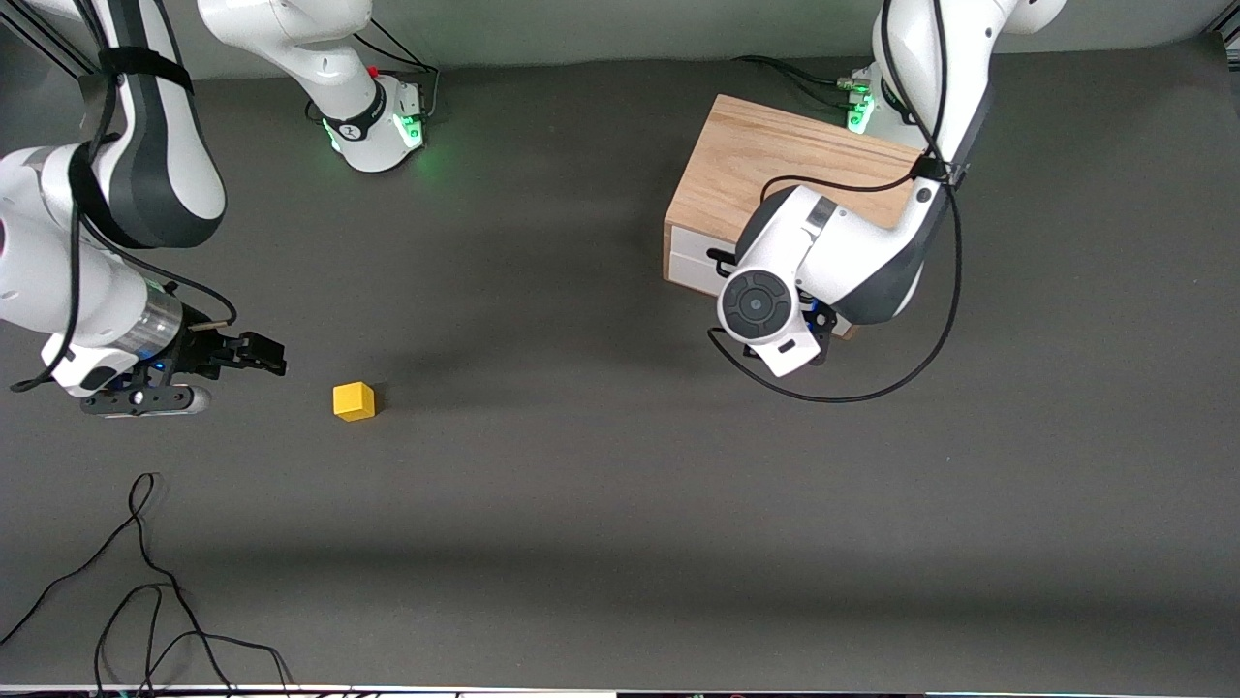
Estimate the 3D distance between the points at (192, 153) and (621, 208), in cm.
75.0
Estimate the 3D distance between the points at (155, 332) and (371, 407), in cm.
47.3
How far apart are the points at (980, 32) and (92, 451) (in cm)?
142.1
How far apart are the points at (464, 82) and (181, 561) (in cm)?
102.9
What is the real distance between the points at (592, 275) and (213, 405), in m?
0.71
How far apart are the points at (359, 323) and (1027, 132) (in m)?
1.33
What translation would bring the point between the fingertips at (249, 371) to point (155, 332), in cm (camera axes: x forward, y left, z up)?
-19.3, -2.0, 4.6
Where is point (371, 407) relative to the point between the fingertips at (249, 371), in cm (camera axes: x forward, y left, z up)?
26.4, -5.4, -7.1
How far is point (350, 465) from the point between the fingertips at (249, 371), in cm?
28.9
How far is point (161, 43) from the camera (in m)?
0.57
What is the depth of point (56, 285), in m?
0.53
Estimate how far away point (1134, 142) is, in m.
1.22
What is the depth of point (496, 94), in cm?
132.7
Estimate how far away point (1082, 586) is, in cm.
94.6
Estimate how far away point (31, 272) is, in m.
0.51
